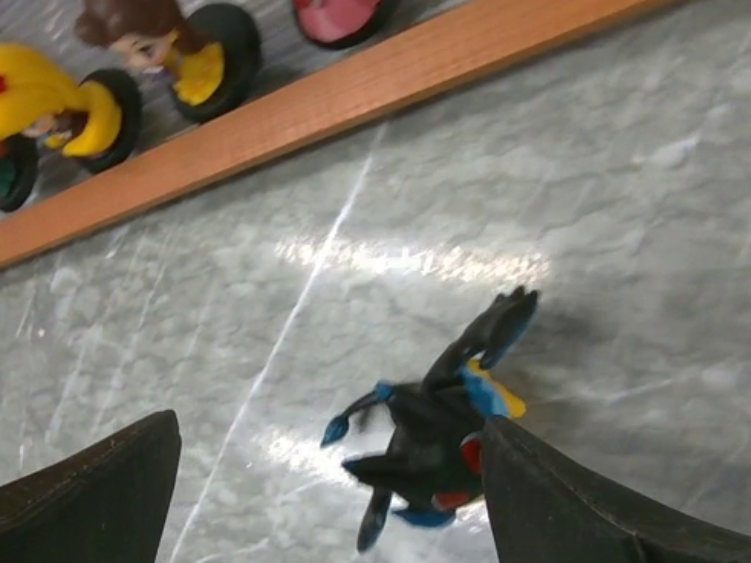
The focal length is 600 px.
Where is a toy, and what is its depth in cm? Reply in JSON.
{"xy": [207, 54], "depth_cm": 21.8}
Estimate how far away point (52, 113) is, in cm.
23.2
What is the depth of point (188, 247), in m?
0.271
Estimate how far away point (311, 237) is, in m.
0.237
